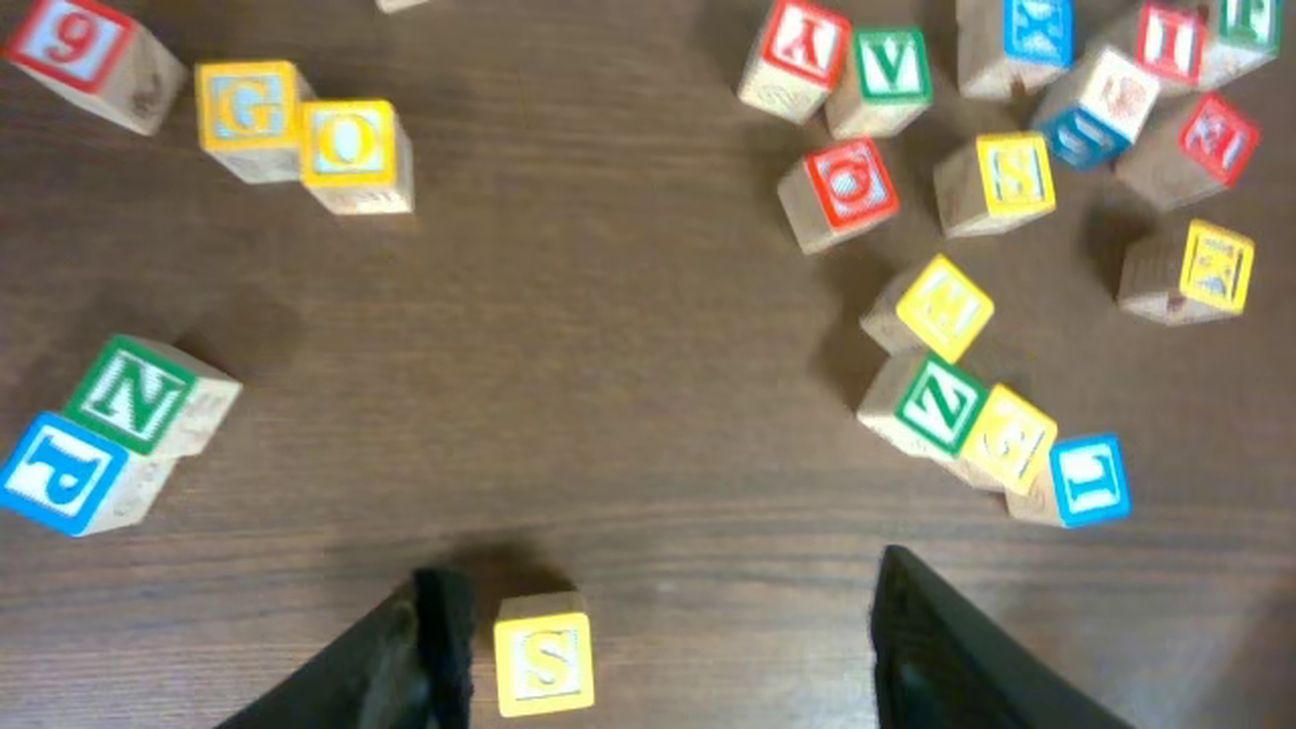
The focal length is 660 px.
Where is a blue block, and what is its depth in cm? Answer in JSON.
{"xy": [65, 466], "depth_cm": 20.1}
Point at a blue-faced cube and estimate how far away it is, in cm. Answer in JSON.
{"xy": [1096, 108], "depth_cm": 26.5}
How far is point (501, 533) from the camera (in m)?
0.247
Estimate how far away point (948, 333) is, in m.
0.248
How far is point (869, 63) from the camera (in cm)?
25.3
